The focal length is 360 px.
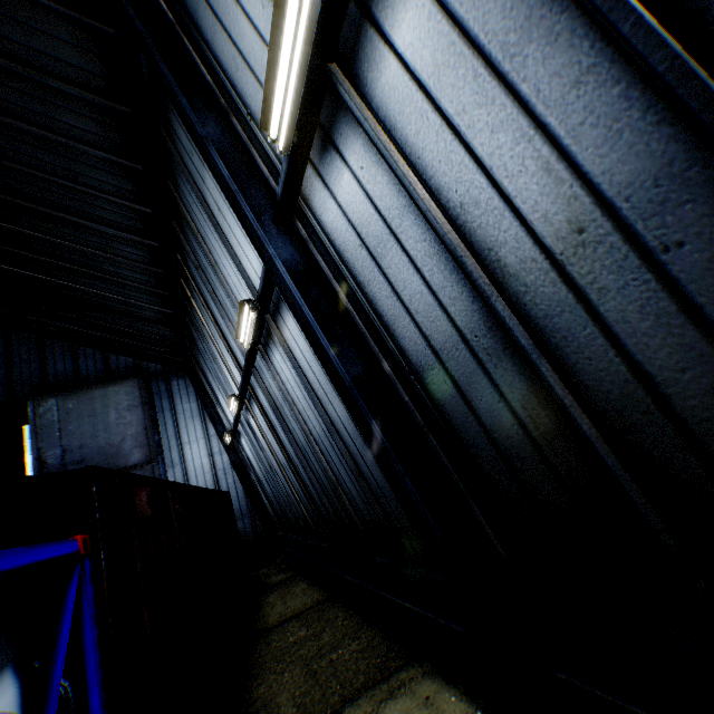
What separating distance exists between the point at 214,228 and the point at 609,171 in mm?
6929

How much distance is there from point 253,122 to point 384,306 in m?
2.99

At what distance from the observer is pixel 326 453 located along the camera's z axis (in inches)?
288

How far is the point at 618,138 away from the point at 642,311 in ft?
2.95

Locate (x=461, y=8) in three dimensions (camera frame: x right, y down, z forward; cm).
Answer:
(62, -206, 211)

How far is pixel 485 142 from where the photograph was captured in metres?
2.29

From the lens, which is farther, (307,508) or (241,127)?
(307,508)

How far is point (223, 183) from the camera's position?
14.9 ft

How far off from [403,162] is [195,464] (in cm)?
1859

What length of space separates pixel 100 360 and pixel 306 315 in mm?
18870

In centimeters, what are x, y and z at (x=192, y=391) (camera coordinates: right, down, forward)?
(-884, 183, 1917)

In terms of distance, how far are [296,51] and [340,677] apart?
7.69 m

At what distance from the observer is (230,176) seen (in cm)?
448

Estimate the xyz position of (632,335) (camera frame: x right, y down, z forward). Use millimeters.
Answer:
(1580, -125, 2051)

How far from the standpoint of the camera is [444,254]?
2910mm

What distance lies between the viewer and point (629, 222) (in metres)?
1.86

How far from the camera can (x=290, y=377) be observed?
23.8 feet

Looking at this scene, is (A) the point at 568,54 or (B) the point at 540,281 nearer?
(A) the point at 568,54

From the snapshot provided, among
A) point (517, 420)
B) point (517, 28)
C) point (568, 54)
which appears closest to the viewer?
point (568, 54)

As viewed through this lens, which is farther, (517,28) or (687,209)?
(517,28)

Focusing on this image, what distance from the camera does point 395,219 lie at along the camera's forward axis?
3.20 metres

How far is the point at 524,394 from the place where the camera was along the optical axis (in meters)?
2.81

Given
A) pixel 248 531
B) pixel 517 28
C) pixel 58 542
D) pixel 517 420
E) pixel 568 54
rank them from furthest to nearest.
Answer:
1. pixel 248 531
2. pixel 517 420
3. pixel 58 542
4. pixel 517 28
5. pixel 568 54
